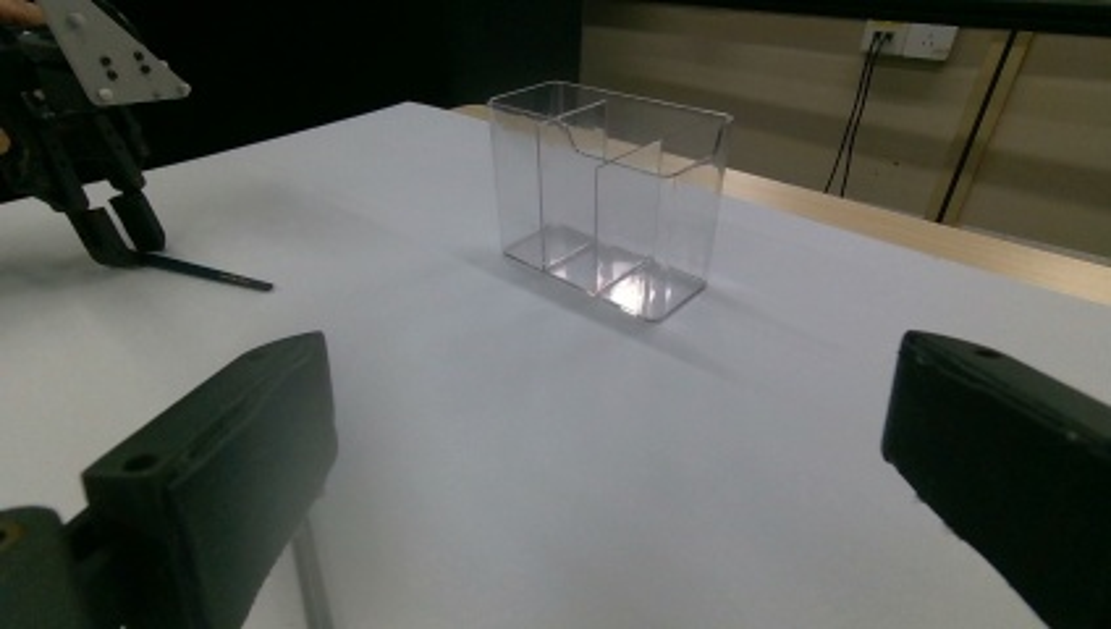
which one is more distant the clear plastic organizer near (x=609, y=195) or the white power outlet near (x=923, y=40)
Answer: Probably the white power outlet.
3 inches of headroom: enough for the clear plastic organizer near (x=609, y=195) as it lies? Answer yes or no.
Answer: no
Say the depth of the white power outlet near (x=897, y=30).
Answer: Approximately 46.8 inches.
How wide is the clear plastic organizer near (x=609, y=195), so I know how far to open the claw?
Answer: Roughly 5.2 inches.
